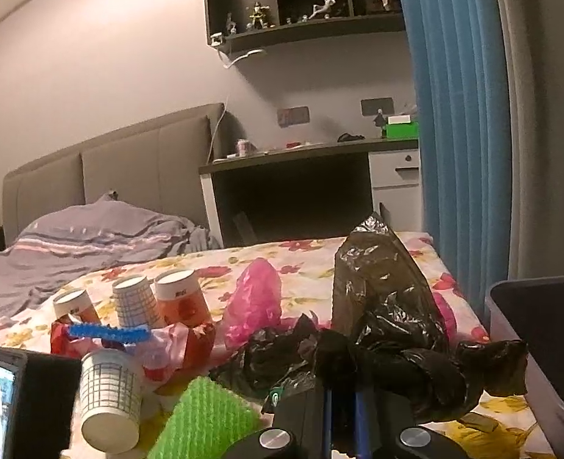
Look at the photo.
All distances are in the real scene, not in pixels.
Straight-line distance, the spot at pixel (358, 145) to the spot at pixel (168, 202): 39.7 in.
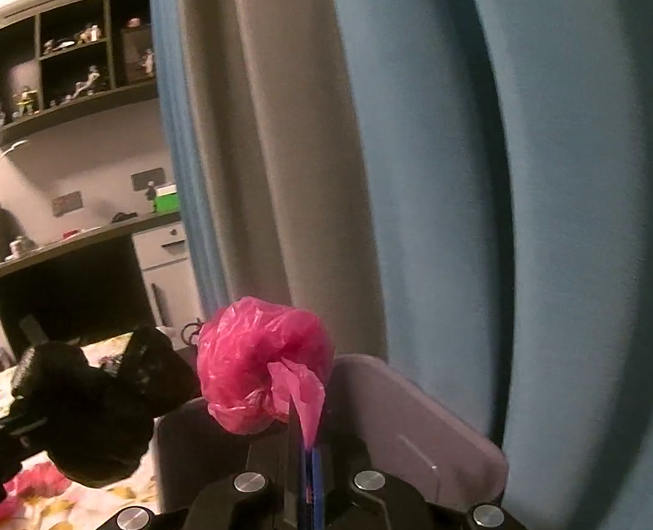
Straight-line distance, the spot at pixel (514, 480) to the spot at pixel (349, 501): 7.0 in.
